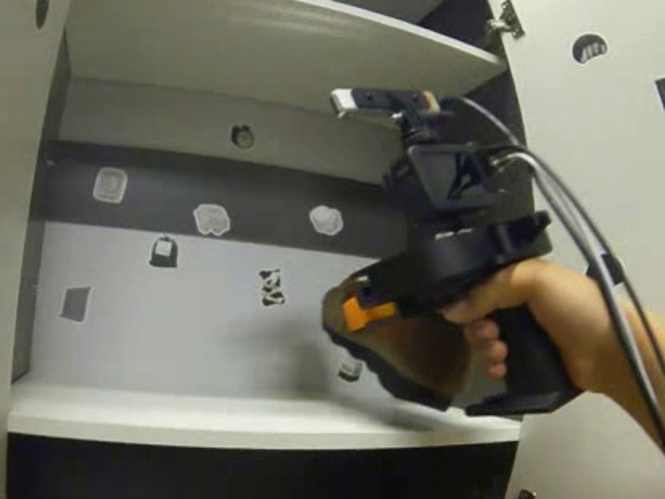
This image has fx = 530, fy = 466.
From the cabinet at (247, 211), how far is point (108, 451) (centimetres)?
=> ~38.1 cm
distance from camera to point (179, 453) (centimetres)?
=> Somewhere near 55.9 cm.
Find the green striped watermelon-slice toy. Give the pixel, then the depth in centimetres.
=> I can't spot any green striped watermelon-slice toy.
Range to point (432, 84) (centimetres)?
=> It's about 62.8 cm away.
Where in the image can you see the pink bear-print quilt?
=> I don't see a pink bear-print quilt.
